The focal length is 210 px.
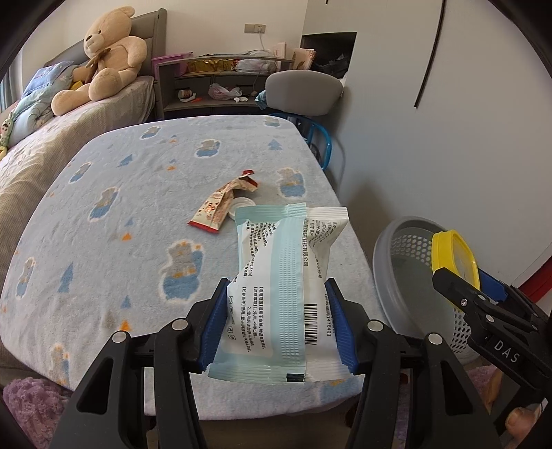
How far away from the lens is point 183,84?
3.684ft

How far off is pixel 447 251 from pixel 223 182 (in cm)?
32.8

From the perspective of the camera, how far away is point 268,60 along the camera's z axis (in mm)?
1145

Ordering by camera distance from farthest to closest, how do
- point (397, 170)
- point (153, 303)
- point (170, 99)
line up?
1. point (170, 99)
2. point (397, 170)
3. point (153, 303)

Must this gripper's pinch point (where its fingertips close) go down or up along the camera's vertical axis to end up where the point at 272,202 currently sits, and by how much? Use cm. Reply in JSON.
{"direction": "up", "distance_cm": 8.5}

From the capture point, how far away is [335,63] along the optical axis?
3.532 ft

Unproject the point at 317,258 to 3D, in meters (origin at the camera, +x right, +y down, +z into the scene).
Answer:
(0.021, 0.012, 0.109)

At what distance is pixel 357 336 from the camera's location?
2.75 inches

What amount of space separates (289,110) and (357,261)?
33.77 inches

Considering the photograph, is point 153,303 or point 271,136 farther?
point 271,136

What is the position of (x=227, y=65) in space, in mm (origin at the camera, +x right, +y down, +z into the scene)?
(-384, -1321, 1228)

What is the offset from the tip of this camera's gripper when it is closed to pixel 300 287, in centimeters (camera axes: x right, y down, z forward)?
(1.1, -1.1, -3.5)

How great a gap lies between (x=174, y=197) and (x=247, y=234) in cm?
24.3

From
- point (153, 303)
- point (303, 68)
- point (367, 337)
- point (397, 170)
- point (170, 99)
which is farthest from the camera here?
point (303, 68)

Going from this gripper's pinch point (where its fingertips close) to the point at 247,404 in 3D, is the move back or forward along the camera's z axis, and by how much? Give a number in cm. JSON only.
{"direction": "forward", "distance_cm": 1.9}

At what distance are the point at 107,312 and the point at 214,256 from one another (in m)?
0.16

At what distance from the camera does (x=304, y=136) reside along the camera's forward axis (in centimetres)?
114.1

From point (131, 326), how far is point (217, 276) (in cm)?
12.0

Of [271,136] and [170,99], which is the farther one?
[170,99]

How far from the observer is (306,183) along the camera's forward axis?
36.7 cm

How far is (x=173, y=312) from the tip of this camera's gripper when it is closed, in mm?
139

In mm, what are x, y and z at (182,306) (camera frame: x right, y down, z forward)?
(-103, 76, 205)

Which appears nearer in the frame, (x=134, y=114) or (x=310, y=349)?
(x=310, y=349)

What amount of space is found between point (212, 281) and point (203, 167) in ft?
0.77

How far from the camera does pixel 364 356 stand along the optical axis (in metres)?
0.06

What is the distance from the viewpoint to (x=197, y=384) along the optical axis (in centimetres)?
15.5

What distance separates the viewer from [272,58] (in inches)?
35.12
